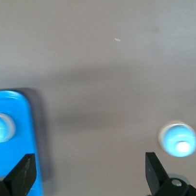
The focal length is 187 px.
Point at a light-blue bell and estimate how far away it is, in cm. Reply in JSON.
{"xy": [178, 139], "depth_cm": 32.7}
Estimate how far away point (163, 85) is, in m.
0.35
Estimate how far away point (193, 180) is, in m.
0.38
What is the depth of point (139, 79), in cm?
35.3
